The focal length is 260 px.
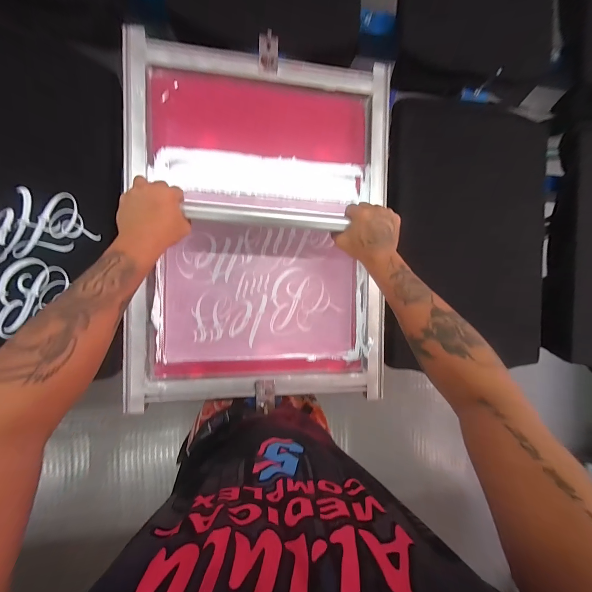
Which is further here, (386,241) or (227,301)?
(227,301)

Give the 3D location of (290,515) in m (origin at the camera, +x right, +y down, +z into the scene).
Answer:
(-0.005, 0.202, 0.239)

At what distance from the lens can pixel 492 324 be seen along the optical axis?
0.635 metres

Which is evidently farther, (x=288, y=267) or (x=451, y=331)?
(x=288, y=267)

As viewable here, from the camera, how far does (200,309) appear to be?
1.792ft

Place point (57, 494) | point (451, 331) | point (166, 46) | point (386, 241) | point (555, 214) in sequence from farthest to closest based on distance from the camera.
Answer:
point (57, 494), point (555, 214), point (166, 46), point (386, 241), point (451, 331)

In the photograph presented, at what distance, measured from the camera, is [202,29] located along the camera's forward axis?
0.555 metres

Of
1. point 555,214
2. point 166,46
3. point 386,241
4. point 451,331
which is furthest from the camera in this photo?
point 555,214

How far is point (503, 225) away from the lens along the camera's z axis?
2.102 feet

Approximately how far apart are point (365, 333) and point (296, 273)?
0.206m

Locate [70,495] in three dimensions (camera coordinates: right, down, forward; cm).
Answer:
(-107.9, 95.6, 124.6)

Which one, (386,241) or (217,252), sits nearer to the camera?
(386,241)

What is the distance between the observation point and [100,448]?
132.0 centimetres

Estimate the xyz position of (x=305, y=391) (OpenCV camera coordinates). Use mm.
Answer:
(21, 207, 564)

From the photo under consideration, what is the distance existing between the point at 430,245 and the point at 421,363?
0.565m

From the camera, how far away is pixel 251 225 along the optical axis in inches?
21.83

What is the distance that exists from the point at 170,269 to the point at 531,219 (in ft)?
2.709

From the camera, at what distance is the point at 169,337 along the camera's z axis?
53.8 cm

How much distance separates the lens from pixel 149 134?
19.95 inches

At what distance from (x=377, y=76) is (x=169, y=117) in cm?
44.6

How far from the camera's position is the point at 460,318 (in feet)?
1.176

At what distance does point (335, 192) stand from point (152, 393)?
570mm

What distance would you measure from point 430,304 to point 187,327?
456mm
